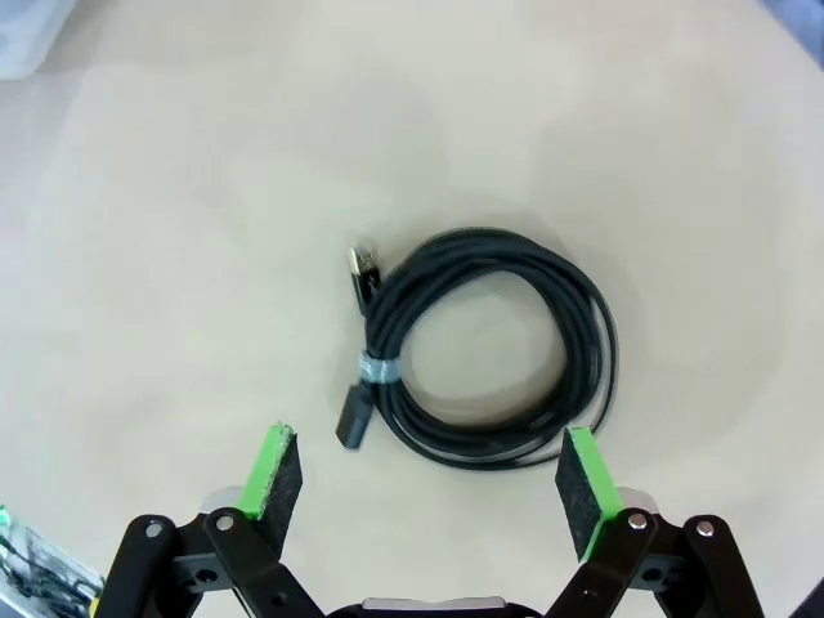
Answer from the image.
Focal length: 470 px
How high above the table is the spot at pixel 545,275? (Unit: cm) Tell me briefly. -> Relative to the table, the height of the spot at pixel 545,275 is 2.1 cm.
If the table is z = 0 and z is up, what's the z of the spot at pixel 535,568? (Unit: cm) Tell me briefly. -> Relative to the table, the height of the spot at pixel 535,568 is 0.0 cm.
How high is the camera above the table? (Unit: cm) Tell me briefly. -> The camera is 22.3 cm above the table.
